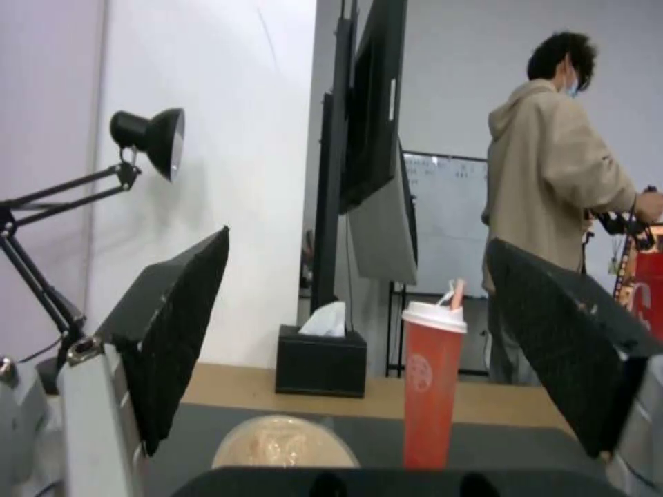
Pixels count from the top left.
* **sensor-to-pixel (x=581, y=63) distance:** 1.327 m
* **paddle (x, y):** No paddle visible
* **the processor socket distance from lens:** Processor socket not found
